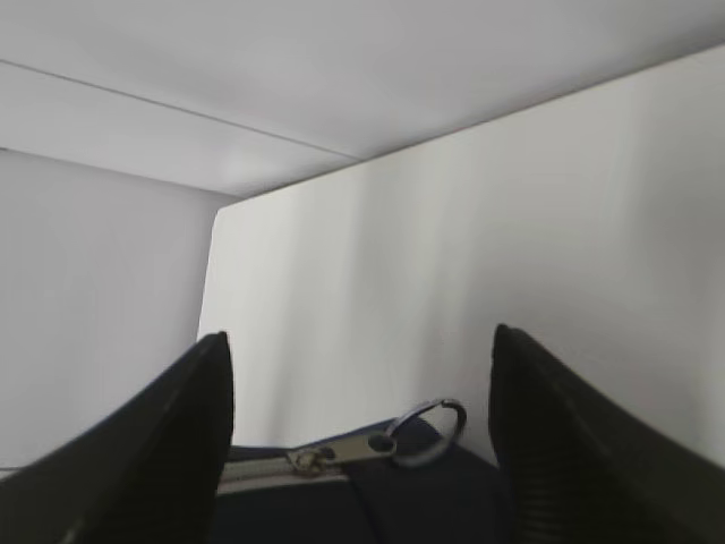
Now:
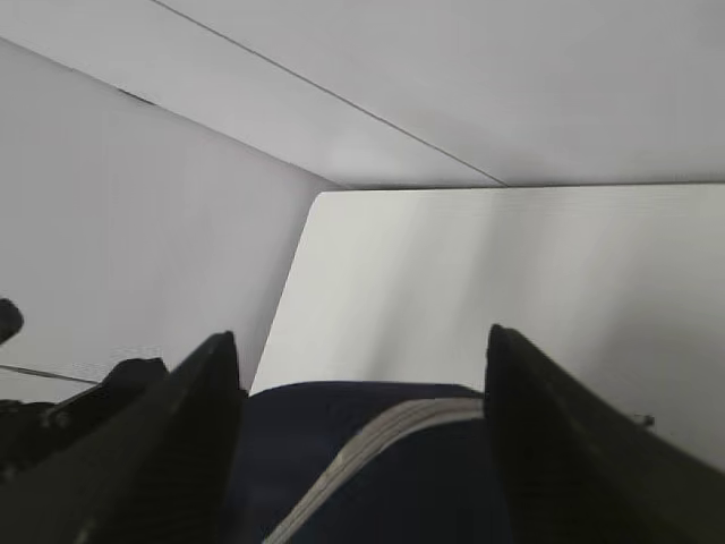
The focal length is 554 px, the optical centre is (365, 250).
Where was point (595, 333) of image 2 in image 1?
[459, 302]
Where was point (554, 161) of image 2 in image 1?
[384, 116]
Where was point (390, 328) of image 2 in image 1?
[290, 339]
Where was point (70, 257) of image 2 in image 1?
out of view
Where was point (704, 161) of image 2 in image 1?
[517, 75]
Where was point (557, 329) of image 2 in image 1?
[427, 305]
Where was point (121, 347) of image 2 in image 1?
[34, 418]
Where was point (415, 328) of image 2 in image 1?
[310, 334]
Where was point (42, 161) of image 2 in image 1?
out of view
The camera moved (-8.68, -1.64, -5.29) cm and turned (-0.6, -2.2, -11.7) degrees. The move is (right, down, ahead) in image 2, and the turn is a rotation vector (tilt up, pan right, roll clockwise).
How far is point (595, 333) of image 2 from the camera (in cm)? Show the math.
Same point in image 1: (459, 302)
Lens distortion: small
With the camera's turn undone = (459, 302) rotated by (0.6, 2.2, 11.7) degrees = (469, 317)
Disparity in x = 469 - 595 = -126 px
Pixels from centre = 469 - 365 = 104 px
Depth = (focal length * move right - pixels from centre * move ahead) / disparity = (554 * (-8.68) - 104 * (-5.29)) / (-126) = (-4808.72 - (-550.16)) / (-126) = -4258.56 / (-126) = 33.8 cm
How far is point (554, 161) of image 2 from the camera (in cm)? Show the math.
Same point in image 1: (384, 116)
Lens distortion: small
With the camera's turn undone = (384, 116) rotated by (0.6, 2.2, 11.7) degrees = (433, 118)
Disparity in x = 433 - 554 = -121 px
Pixels from centre = 433 - 365 = 68 px
Depth = (focal length * move right - pixels from centre * move ahead) / disparity = (554 * (-8.68) - 68 * (-5.29)) / (-121) = (-4808.72 - (-359.72)) / (-121) = -4449 / (-121) = 36.8 cm
